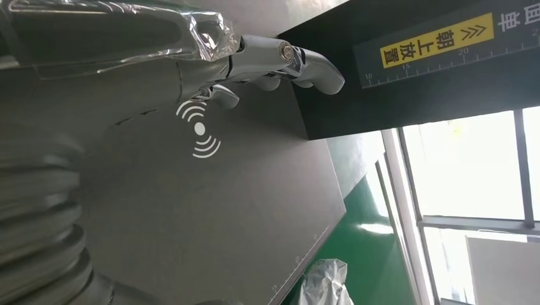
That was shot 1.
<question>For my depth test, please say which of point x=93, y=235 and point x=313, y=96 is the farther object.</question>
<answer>point x=313, y=96</answer>
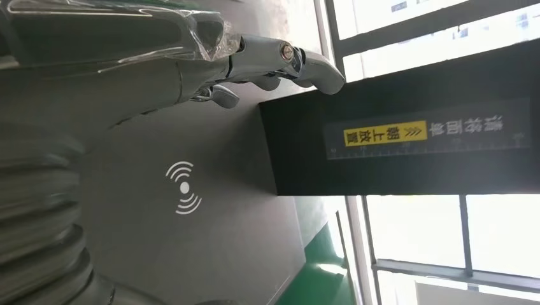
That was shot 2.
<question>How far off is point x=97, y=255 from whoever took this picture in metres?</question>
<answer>around 0.190m</answer>
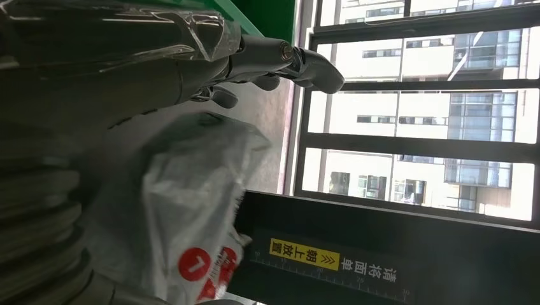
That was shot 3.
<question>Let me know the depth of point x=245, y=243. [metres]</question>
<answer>around 0.369m</answer>
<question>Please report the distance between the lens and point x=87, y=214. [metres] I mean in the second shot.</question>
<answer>around 0.185m</answer>
